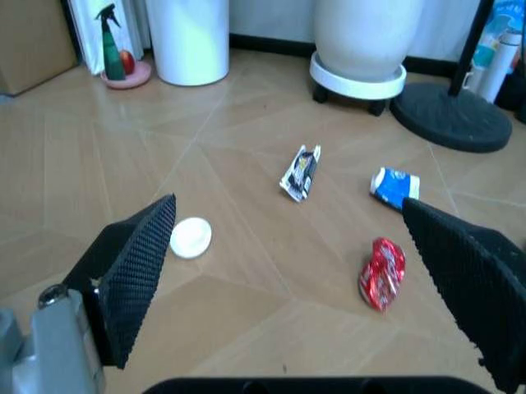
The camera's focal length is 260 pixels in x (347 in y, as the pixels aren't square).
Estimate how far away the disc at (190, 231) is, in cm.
57.1
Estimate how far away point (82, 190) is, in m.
0.720
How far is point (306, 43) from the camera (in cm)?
145.5
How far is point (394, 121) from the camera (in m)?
1.034
